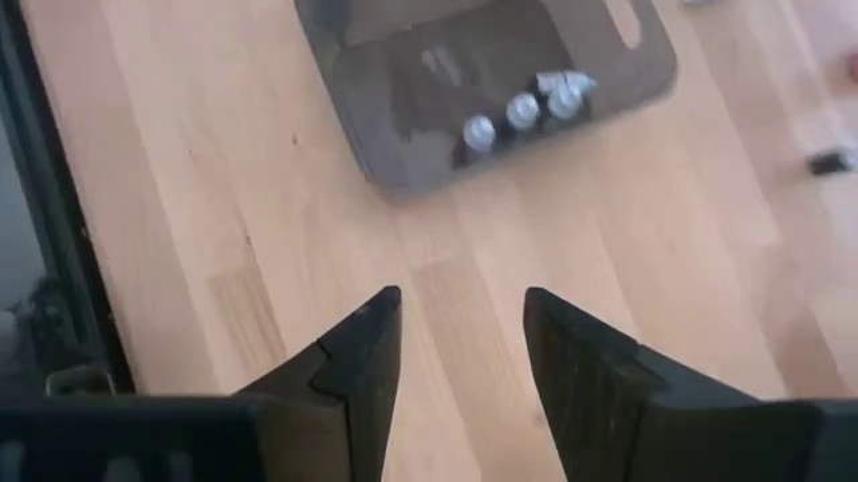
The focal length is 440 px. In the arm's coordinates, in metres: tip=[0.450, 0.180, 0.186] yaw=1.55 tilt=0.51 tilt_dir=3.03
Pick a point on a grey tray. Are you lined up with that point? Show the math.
Grey tray: pixel (426, 62)
Spot straight below the gripper: (430, 310)
Offset right in the image: about -0.003 m
Offset up in the image: about 0.181 m
Image right, in the arm's axes = (cos(yaw), sin(yaw)) = (cos(1.55), sin(1.55)) = (0.021, 1.000)
Image up, in the arm's axes = (-sin(yaw), cos(yaw)) = (-1.000, 0.021)
Move = offset right * image right + offset up * image up = -0.003 * (0.021, 1.000) + 0.181 * (-1.000, 0.021) = (-0.181, 0.001) m
Goal = tip + move = (0.450, 0.180) + (-0.181, 0.001) = (0.269, 0.181) m
Length of the move = sqrt((-0.181)^2 + 0.001^2) = 0.181 m
Lined up (within 0.02 m)? 0.181 >= 0.02, so no
